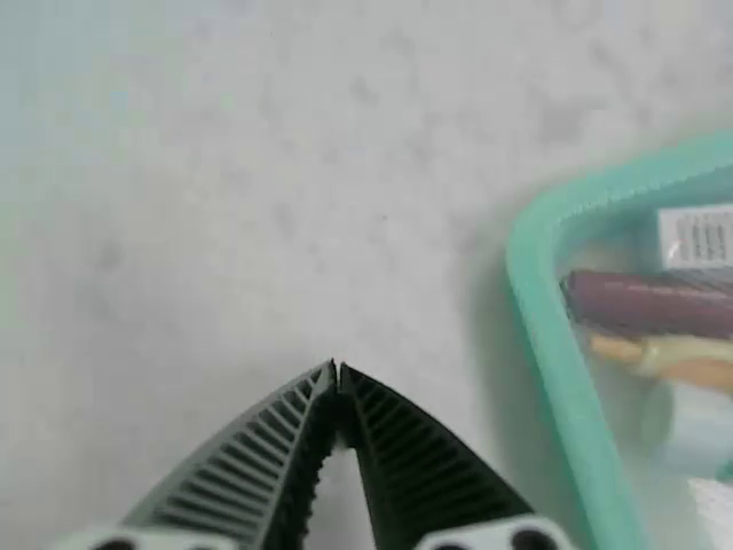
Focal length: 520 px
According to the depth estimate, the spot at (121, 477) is 15 centimeters from the camera.
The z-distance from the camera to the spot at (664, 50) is 14 centimeters.
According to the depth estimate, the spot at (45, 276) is 17 centimeters from the camera.
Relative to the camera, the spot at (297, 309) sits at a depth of 15 centimeters.
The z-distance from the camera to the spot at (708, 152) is 12 centimeters.
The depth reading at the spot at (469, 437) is 13 centimeters.
